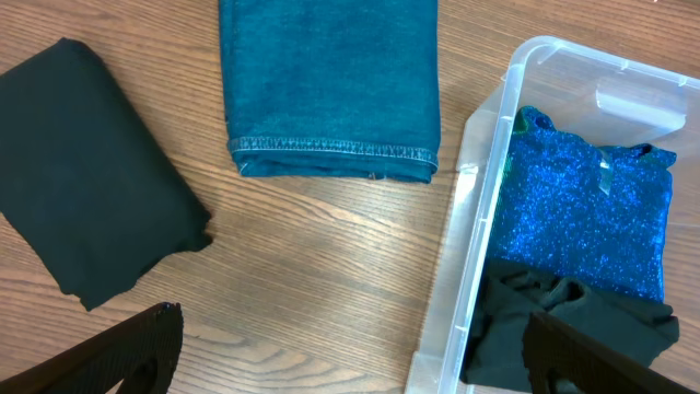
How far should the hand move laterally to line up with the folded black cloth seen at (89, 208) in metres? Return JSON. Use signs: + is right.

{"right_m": -0.244}

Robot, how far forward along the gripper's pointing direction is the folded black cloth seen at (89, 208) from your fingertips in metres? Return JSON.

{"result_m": 0.219}

